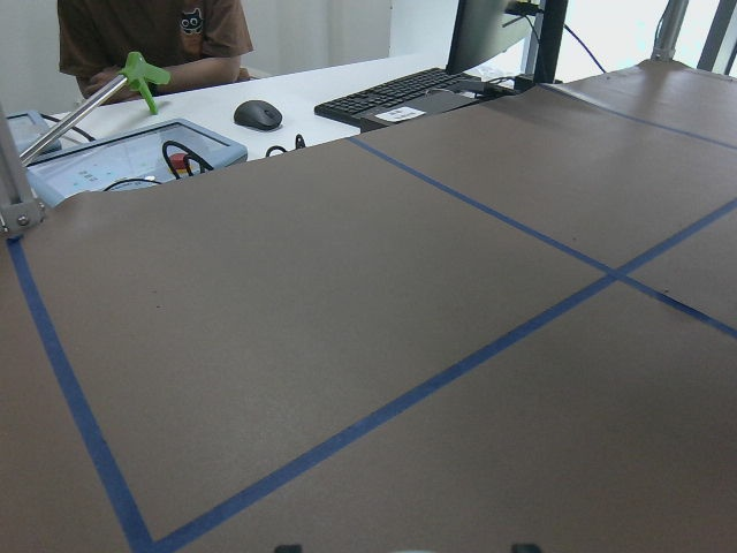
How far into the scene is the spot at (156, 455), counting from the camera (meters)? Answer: It's about 0.296 meters away.
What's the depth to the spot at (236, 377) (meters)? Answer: The spot at (236, 377) sits about 0.347 meters away.
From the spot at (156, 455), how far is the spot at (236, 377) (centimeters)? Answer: ~6.9 centimeters
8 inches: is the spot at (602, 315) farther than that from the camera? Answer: Yep
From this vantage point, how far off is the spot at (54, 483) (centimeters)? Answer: That's 28.1 centimeters.
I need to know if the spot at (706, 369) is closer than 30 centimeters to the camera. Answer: Nope
